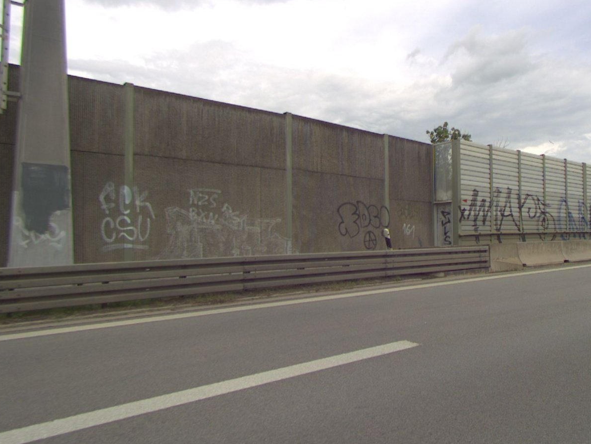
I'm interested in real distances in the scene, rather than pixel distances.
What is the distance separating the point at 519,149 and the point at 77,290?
16.2 metres

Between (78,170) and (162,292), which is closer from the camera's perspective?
(162,292)

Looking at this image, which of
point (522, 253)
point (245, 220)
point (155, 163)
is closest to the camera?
point (155, 163)

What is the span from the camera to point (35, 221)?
29.5 feet

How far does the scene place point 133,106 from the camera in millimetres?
10705

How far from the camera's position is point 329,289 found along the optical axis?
1099 cm

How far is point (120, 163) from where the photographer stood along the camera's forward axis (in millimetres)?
10486

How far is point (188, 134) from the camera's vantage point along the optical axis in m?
11.4

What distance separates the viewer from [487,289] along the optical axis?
10.7m

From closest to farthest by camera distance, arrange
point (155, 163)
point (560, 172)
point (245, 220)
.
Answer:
point (155, 163) → point (245, 220) → point (560, 172)

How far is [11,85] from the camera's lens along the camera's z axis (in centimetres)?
948

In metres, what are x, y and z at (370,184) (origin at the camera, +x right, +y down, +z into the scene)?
(2.31, -1.09, 14.90)

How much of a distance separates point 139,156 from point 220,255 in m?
2.73

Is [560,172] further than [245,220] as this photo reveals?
Yes

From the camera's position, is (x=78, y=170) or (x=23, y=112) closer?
(x=23, y=112)

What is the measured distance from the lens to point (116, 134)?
34.4 feet

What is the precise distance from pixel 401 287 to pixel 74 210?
6.93 meters

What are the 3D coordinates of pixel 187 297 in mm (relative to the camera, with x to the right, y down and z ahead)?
(-1984, 1356, 9466)

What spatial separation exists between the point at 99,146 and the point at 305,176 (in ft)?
16.8

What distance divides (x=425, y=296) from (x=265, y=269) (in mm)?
3339

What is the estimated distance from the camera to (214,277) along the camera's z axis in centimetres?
955

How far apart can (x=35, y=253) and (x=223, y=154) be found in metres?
4.45

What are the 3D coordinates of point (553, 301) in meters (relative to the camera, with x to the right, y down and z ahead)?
(4.88, 1.46, 8.83)
